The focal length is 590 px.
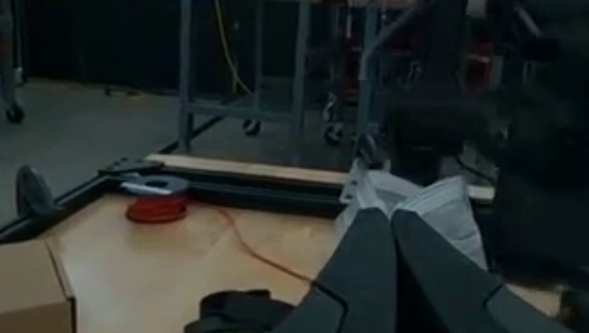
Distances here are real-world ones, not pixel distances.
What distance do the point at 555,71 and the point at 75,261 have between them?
43.4 centimetres

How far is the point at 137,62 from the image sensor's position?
4.86m

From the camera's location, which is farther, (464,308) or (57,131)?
(57,131)

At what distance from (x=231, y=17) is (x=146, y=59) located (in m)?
1.27

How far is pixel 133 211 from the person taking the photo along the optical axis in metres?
0.65

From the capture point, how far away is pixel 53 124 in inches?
153.64

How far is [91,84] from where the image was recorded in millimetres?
5050

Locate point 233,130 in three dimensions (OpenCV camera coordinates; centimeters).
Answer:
(-38.8, -24.0, 386.3)

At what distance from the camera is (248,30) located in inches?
150.16

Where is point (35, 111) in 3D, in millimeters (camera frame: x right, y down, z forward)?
(-1792, -384, 4201)

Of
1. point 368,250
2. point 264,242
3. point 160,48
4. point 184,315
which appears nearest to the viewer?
point 368,250

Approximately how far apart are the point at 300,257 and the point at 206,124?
3250 mm

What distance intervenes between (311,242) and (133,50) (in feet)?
14.89

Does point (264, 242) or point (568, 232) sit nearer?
point (568, 232)

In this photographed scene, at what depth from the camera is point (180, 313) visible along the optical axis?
1.534 feet

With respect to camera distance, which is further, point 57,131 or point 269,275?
point 57,131

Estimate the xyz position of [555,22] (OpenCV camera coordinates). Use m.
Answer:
(0.153, -0.084, 0.330)

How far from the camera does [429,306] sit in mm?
73

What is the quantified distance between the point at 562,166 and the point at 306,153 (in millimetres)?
3017

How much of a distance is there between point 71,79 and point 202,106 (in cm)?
219.7

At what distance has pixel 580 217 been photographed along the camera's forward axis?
0.30 metres

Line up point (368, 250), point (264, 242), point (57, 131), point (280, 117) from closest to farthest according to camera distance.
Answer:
point (368, 250) → point (264, 242) → point (280, 117) → point (57, 131)

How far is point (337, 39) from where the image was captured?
10.107 feet
